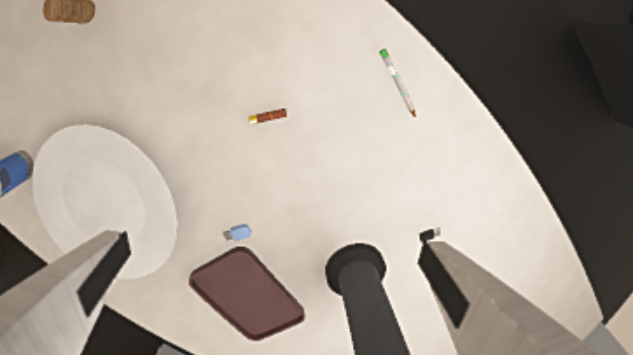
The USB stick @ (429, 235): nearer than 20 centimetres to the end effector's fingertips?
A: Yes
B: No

B

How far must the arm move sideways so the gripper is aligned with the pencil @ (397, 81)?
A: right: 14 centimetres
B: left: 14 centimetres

A

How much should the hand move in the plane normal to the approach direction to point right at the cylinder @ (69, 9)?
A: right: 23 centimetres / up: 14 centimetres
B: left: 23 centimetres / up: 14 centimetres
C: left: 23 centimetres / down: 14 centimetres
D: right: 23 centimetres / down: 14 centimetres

B

